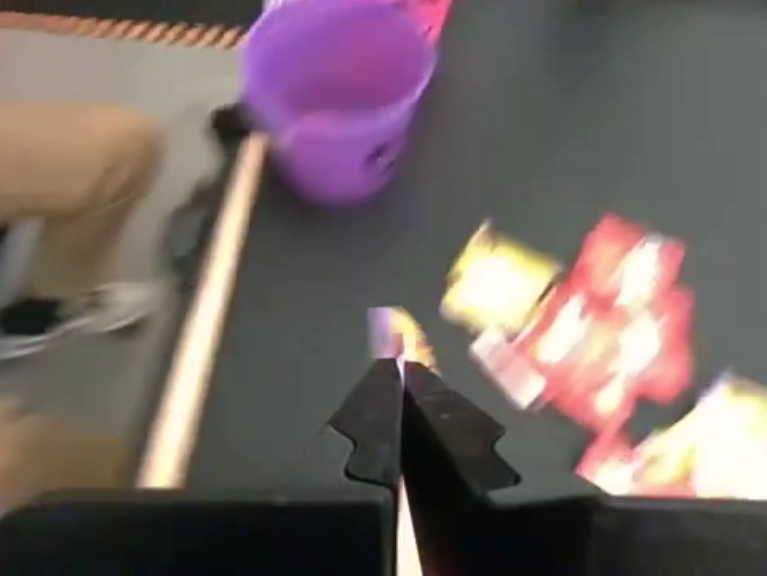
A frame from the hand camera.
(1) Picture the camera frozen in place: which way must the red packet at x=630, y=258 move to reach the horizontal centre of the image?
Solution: left
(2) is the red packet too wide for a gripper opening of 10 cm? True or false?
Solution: false
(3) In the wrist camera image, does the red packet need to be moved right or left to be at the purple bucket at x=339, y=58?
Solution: left
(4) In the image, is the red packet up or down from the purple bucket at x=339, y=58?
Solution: down
